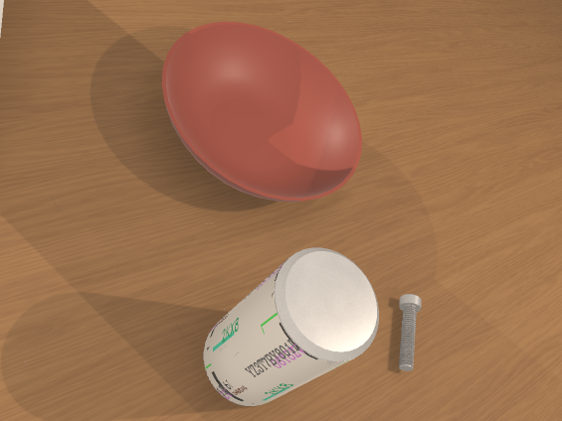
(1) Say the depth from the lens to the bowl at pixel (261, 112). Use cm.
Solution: 51.7cm
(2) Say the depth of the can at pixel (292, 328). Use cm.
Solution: 29.2cm
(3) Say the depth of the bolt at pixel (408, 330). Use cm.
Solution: 46.1cm
